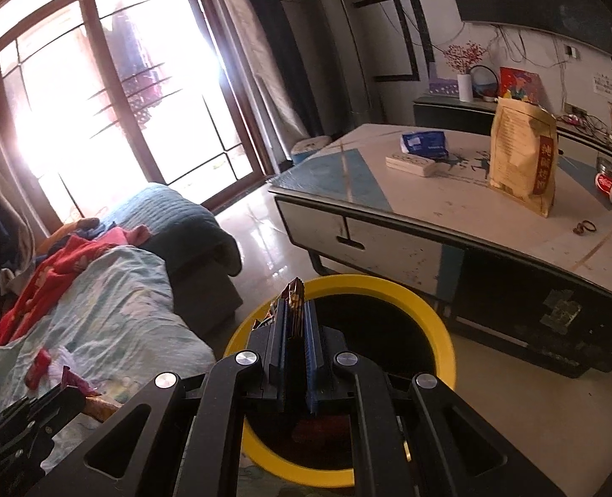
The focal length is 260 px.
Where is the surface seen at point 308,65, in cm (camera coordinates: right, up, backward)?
(3.4, 144.7, -167.2)

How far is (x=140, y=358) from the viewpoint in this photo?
0.819 feet

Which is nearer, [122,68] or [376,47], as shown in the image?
[122,68]

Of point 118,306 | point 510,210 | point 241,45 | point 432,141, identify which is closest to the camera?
point 118,306

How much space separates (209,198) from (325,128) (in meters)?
1.101

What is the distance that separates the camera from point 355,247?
0.774m

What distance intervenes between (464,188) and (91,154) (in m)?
1.939

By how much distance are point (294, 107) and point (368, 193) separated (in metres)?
1.335

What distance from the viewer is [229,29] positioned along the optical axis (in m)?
1.268

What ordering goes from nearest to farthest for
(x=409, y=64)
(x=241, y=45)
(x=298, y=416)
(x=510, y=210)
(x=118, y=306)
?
1. (x=118, y=306)
2. (x=298, y=416)
3. (x=510, y=210)
4. (x=241, y=45)
5. (x=409, y=64)

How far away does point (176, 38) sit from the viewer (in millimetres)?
1208

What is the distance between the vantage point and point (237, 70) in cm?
152.8

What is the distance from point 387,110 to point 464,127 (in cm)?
92.0

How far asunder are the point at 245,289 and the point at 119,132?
1331 mm

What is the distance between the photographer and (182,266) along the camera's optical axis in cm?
77.1

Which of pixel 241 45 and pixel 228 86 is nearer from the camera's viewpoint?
pixel 241 45

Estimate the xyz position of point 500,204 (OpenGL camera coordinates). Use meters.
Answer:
(0.472, 0.103, -0.490)

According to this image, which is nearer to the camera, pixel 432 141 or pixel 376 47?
pixel 432 141

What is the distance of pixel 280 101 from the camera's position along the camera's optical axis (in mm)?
1603

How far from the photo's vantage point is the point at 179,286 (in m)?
0.779

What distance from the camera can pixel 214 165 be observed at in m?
1.832

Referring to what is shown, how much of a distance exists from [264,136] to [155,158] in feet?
2.783

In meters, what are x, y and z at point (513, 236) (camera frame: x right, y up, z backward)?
(0.437, 0.023, -0.412)
